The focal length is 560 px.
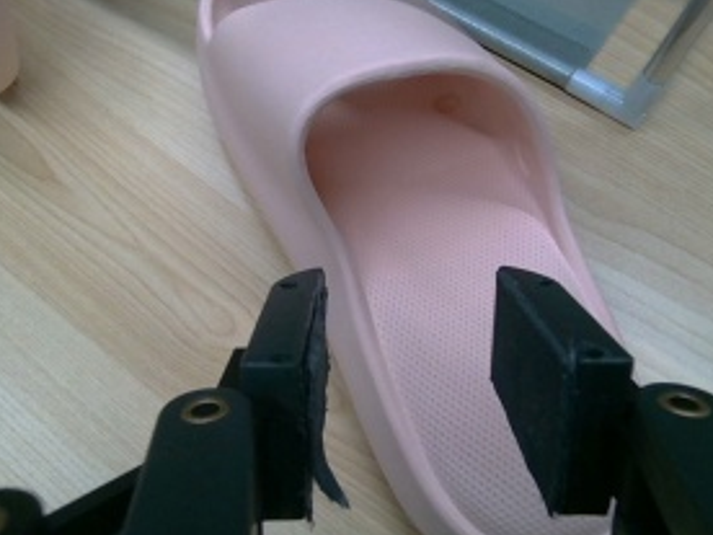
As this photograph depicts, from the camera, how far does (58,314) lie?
0.22 meters

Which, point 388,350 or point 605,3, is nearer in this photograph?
point 388,350

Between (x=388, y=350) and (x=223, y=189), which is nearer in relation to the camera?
(x=388, y=350)

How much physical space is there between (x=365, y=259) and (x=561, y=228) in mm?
67

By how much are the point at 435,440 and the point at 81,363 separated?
133mm

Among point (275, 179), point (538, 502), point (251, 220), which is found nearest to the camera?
point (538, 502)

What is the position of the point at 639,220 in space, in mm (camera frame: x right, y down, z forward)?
(116, -19, 228)

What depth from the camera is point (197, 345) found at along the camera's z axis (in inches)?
8.27

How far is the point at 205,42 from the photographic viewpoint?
0.704 feet

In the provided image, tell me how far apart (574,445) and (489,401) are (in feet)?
0.31

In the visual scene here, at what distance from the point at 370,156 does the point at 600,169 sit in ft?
0.33

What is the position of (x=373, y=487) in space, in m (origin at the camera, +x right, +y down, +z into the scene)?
(0.006, 0.075, 0.189)

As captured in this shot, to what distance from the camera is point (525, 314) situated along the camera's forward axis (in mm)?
87

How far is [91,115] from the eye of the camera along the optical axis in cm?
25.2

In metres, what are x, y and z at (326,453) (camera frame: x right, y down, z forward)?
(-0.010, 0.064, 0.194)

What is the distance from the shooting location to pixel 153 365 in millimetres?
207

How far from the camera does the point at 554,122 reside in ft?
0.81

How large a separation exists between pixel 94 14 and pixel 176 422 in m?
0.27

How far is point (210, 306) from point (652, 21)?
24.5 centimetres

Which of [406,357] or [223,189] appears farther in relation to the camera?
[223,189]

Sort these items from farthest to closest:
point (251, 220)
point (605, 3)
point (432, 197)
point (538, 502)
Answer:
point (605, 3) → point (251, 220) → point (432, 197) → point (538, 502)

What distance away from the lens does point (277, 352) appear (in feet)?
0.25

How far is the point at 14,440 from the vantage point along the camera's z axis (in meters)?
0.20
